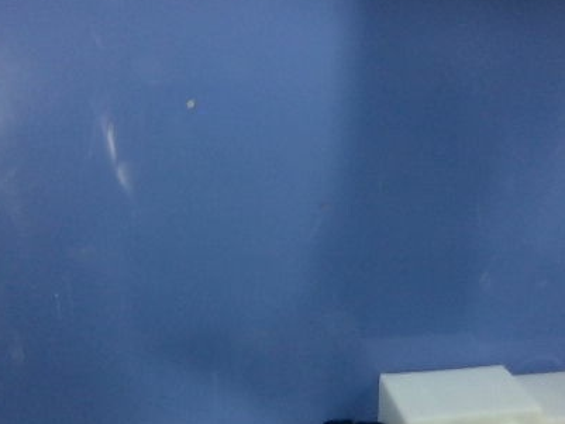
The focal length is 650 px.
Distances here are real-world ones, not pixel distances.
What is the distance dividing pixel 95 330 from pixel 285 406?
0.048 m

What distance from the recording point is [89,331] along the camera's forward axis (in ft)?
0.468

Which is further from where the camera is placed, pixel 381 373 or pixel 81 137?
pixel 381 373

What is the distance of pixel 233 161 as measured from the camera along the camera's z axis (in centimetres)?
13.7

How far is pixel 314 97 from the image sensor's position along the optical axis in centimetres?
13.6

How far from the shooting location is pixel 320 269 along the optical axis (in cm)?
14.7

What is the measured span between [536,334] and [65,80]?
12.3 cm

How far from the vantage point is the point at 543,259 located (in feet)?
0.507

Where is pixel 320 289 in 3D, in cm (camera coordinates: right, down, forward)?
(0.9, 1.8, 14.8)

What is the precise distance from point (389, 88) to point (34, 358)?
9.6 centimetres

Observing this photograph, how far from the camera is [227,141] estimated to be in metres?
0.136

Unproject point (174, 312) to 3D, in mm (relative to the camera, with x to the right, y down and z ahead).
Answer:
(-24, 22, 144)

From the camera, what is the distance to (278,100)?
135 mm

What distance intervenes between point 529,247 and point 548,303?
0.054ft

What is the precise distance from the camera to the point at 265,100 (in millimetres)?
135

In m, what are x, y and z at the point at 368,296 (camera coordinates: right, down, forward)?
(0.020, 0.020, 0.150)

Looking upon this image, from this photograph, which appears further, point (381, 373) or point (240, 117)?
point (381, 373)

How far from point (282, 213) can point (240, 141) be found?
0.018 m

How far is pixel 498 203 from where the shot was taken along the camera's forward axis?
0.489 ft

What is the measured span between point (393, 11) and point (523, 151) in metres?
0.043
